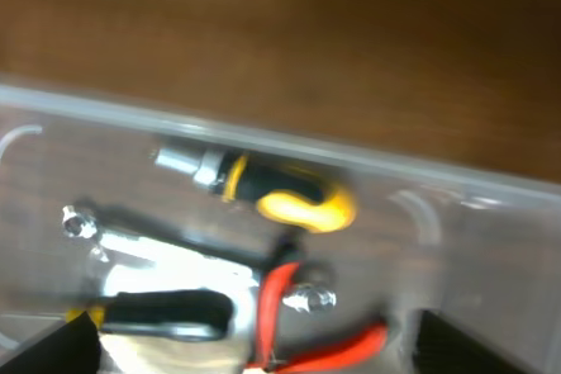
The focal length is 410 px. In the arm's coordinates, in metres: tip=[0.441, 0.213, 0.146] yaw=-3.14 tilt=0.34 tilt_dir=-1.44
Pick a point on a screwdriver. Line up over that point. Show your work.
Screwdriver: pixel (299, 198)
Spot straight below the gripper: (267, 227)
Gap right in the picture ≈ 0.018 m
Gap up in the picture ≈ 0.021 m
Picture right, in the arm's axes = (cos(yaw), sin(yaw)) = (cos(-3.14), sin(-3.14)) = (-1.000, -0.002)
Picture up, in the arm's axes = (-sin(yaw), cos(yaw)) = (0.002, -1.000)
Move = gap right × picture right + gap up × picture up = 0.018 × (-1.000, -0.002) + 0.021 × (0.002, -1.000) = (-0.018, -0.021) m
New position = tip + move = (0.441, 0.213) + (-0.018, -0.021) = (0.423, 0.192) m
Distance to move = √((-0.018)² + (-0.021)²) = 0.028 m
Lined up already (within 0.02 m)? 0.028 ≥ 0.02, so no
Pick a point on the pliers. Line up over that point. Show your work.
Pliers: pixel (343, 354)
Spot straight below the gripper: (267, 227)
Gap right in the picture ≈ 0.049 m
Gap up in the picture ≈ -0.078 m
Picture right, in the arm's axes = (cos(yaw), sin(yaw)) = (cos(-3.14), sin(-3.14)) = (-1.000, -0.002)
Picture up, in the arm's axes = (-sin(yaw), cos(yaw)) = (0.002, -1.000)
Move = gap right × picture right + gap up × picture up = 0.049 × (-1.000, -0.002) + (-0.078) × (0.002, -1.000) = (-0.049, 0.078) m
New position = tip + move = (0.441, 0.213) + (-0.049, 0.078) = (0.392, 0.291) m
Distance to move = √((-0.049)² + 0.078²) = 0.092 m
Lined up already (within 0.02 m)? 0.092 ≥ 0.02, so no
